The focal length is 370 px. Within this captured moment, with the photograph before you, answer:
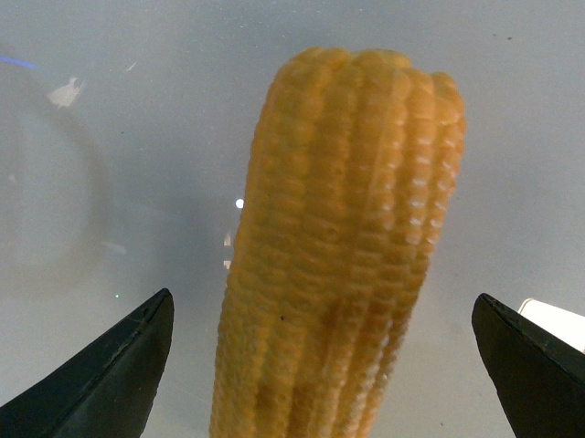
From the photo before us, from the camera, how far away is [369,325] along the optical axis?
0.08m

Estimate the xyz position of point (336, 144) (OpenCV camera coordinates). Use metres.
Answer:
(0.009, -0.016, 0.074)

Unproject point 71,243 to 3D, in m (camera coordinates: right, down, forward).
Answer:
(-0.086, 0.008, 0.140)

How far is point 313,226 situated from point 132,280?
0.313ft

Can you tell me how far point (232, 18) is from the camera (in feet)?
0.40

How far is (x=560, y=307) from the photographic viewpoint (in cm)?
13.8

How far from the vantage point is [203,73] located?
12.7cm

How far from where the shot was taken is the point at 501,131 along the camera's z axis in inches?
4.97

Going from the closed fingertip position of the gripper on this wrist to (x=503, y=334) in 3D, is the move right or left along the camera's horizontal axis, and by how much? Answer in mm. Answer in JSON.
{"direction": "right", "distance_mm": 43}

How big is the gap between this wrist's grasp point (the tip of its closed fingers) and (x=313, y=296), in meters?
0.02

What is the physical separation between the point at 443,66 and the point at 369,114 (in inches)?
2.72

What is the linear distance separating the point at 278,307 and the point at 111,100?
0.10 metres

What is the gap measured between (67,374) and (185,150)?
8.6 centimetres

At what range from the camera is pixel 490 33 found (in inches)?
4.78

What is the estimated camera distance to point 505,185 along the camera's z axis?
0.425 ft

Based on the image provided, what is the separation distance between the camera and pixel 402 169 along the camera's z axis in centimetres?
7.4

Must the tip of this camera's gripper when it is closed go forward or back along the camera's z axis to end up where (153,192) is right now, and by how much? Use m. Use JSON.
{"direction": "forward", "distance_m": 0.035}

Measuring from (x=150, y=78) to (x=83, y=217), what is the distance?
58mm

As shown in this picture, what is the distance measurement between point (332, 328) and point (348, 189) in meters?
0.03

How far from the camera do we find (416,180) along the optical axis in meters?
0.07

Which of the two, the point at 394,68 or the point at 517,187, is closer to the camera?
the point at 394,68

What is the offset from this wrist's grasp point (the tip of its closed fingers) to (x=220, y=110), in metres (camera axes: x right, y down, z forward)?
(-0.034, -0.063, 0.029)

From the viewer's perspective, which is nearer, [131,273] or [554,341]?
[554,341]

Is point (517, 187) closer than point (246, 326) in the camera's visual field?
No

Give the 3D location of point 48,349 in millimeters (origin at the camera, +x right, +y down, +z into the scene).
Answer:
(-100, 52, 148)
